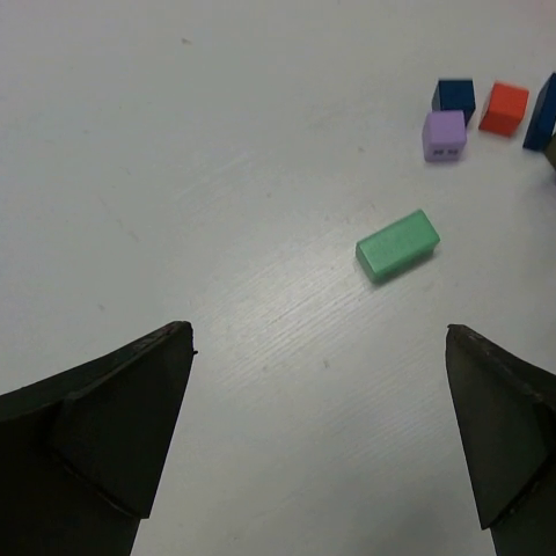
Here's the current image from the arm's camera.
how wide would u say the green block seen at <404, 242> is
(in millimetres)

approximately 37 millimetres

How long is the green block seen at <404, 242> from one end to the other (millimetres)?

approximately 62 millimetres

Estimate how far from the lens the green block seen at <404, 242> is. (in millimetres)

approximately 351 millimetres

